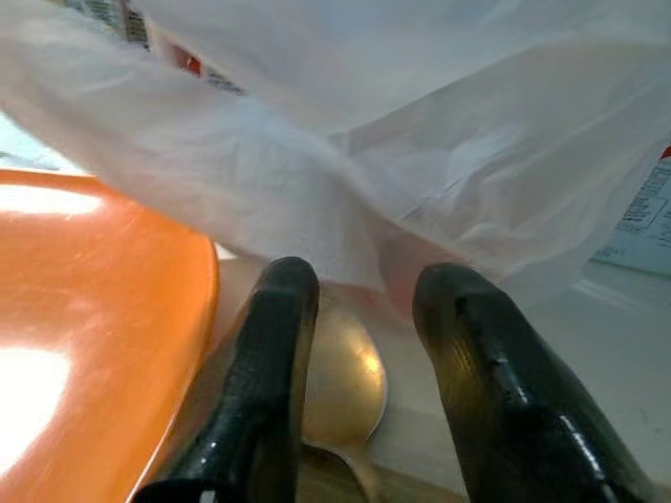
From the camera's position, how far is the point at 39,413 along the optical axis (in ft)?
0.381

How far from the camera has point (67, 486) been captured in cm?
10.1

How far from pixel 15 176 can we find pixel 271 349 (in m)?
0.200

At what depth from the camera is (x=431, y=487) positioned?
0.109 meters

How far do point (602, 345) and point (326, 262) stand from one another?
0.119 metres

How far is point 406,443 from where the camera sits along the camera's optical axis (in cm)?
11.9

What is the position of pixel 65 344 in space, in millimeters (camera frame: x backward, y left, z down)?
(-134, 86, 31)

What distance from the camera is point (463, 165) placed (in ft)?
0.362

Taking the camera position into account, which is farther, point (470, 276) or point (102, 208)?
point (102, 208)

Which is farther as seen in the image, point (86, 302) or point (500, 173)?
point (86, 302)

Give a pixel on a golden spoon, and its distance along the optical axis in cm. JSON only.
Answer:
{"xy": [346, 388], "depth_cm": 12.5}

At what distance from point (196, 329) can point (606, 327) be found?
16.6 cm

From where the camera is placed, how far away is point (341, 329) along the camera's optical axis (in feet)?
0.452

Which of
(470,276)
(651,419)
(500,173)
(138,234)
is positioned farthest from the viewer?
(138,234)

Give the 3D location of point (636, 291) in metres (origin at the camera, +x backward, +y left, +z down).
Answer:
(-0.205, -0.149, 0.022)

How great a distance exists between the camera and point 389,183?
0.116 m

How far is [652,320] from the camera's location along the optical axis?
0.616ft
